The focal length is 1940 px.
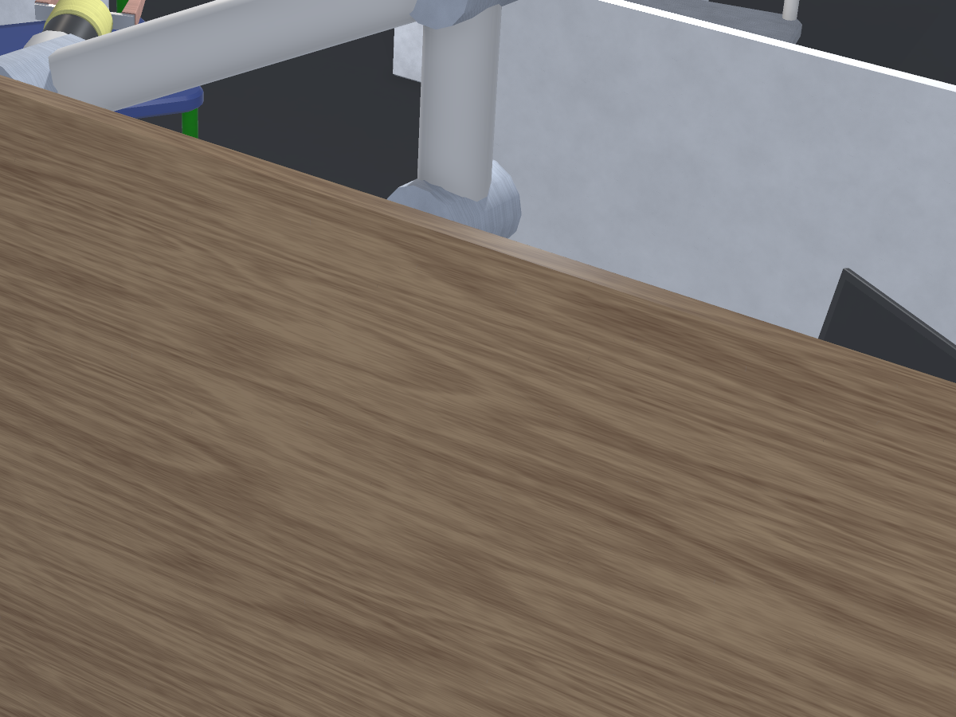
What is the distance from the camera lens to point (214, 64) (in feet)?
6.54

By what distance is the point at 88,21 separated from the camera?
7.065ft

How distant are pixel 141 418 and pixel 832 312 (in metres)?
0.80

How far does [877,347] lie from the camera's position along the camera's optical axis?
1.95 meters

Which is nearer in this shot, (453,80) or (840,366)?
(840,366)

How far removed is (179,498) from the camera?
1547 mm

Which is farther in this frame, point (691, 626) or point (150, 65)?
point (150, 65)

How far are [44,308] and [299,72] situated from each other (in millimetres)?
3121

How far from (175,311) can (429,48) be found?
0.62 metres

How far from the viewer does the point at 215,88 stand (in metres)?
4.48

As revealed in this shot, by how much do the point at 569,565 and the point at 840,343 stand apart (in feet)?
2.39

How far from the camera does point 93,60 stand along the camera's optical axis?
6.599ft

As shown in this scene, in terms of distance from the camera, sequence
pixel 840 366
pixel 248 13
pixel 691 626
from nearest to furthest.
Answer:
pixel 840 366 → pixel 691 626 → pixel 248 13

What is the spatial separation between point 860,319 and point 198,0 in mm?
3301

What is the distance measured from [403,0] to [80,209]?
57.8 cm

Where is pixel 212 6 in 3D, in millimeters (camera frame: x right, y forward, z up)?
(-272, 1990, 360)

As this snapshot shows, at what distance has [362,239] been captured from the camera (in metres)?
1.33

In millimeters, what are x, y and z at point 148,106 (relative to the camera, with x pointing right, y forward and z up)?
(-553, 3259, 423)

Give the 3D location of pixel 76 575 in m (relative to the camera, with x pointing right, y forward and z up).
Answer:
(-0.343, 1.660, -0.186)

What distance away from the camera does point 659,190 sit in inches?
100.72

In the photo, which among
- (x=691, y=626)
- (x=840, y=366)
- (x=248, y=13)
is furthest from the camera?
(x=248, y=13)

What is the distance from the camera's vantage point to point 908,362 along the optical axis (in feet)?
6.29
